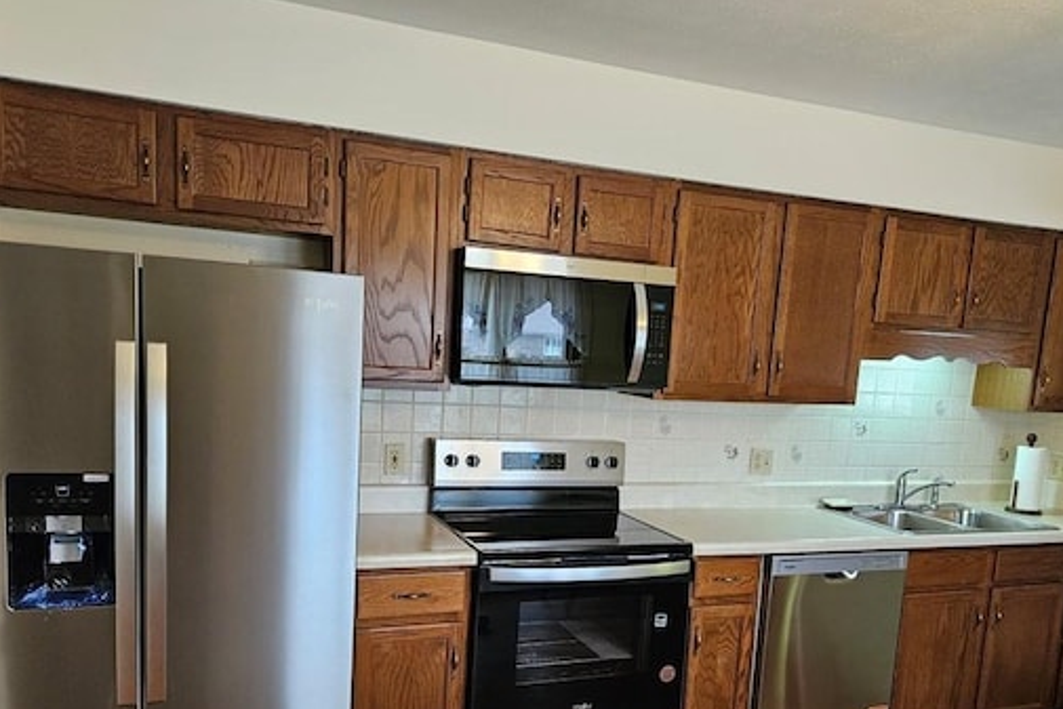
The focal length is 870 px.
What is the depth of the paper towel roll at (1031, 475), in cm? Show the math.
Edges: (1033, 445), (1025, 513)
Actual size: about 30.7 cm
Size in pixels = sqrt((1033 - 1025)^2 + (513 - 445)^2) = 68 px
Distance from the camera = focal length * actual size / size in pixels = 870 * 30.7 / 68 = 392.8 cm
